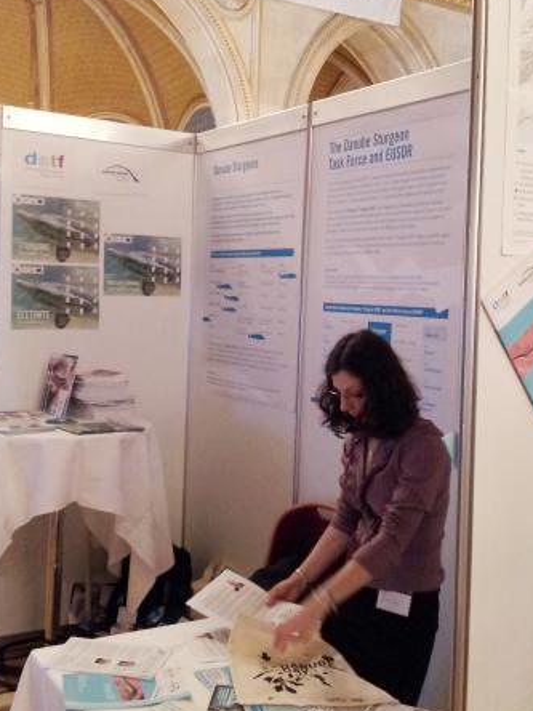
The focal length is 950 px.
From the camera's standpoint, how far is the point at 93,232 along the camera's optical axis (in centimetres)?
440

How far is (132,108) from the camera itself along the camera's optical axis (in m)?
14.8

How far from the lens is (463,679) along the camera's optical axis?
1.52 metres

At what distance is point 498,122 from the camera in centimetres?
146

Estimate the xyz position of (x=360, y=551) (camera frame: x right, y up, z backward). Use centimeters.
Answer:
(24, -49, -237)

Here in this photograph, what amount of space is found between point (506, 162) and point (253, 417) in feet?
9.34

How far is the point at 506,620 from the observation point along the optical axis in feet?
5.15

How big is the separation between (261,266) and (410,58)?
665 centimetres

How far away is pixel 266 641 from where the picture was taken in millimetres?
2179

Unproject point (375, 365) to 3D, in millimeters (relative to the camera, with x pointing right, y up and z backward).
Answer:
(292, -28, -2537)

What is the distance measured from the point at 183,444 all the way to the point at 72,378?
2.60 ft

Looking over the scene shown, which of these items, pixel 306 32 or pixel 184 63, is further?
pixel 184 63

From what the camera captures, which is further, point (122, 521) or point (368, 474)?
point (122, 521)

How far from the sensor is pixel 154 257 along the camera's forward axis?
181 inches

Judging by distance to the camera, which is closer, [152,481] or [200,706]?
[200,706]

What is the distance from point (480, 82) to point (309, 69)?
8.01 meters

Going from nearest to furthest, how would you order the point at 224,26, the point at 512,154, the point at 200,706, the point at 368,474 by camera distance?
the point at 512,154 → the point at 200,706 → the point at 368,474 → the point at 224,26

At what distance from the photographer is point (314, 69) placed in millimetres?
9150

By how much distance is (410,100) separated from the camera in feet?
10.5

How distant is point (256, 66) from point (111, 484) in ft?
19.6

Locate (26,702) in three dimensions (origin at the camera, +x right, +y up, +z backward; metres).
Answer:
(-0.52, -0.75, -2.07)

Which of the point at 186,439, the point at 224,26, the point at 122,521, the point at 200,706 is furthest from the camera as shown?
the point at 224,26

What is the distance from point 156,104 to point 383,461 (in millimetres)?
12393
